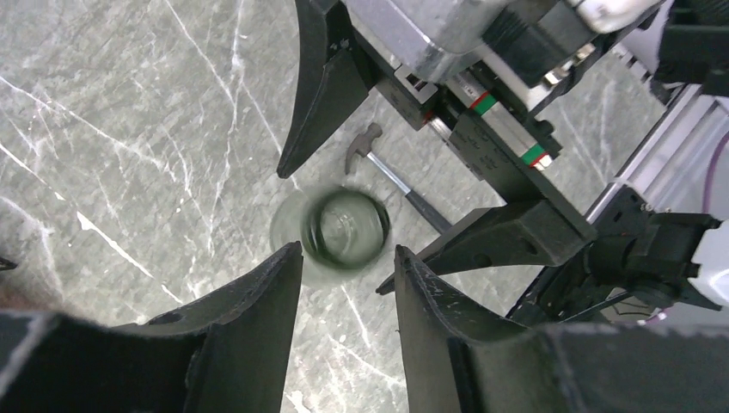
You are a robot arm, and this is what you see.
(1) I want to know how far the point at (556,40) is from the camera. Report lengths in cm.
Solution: 7.2 cm.
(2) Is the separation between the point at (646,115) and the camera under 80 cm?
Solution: Yes.
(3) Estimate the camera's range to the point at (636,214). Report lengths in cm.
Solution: 47.5 cm.
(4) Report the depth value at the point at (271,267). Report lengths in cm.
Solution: 11.3 cm.
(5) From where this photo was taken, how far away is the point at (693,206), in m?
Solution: 0.504 m.
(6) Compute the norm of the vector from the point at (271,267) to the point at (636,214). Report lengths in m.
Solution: 0.526 m.
